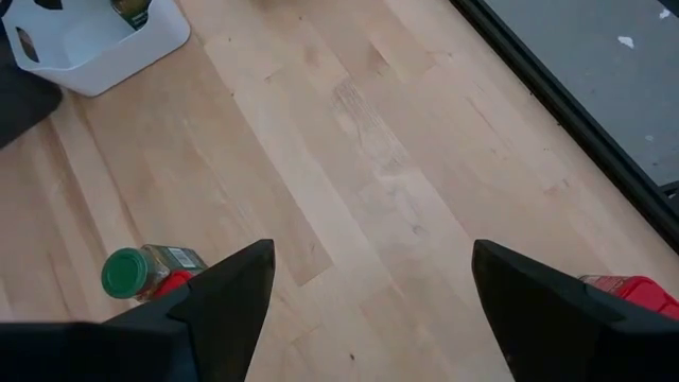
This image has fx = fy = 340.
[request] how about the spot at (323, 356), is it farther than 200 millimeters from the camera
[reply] yep
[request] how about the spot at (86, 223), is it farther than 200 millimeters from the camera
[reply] yep
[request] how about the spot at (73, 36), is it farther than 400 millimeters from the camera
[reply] yep
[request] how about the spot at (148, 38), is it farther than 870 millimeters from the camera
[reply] nope
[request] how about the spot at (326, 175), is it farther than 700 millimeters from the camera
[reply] nope
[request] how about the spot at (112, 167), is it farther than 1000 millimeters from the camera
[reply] nope
